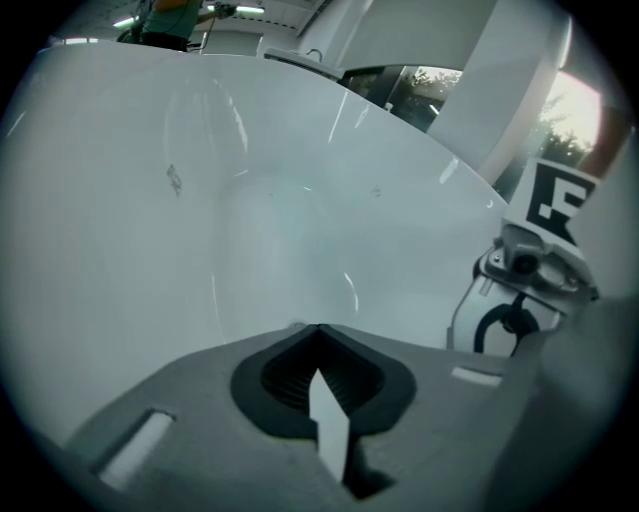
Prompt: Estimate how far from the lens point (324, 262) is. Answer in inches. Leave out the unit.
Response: 18

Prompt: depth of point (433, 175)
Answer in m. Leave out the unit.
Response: 0.28

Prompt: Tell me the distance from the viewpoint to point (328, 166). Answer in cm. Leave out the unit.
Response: 58

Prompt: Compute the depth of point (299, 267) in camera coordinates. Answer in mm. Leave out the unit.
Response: 415

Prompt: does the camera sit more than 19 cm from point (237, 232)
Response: yes

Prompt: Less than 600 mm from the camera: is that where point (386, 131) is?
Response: yes

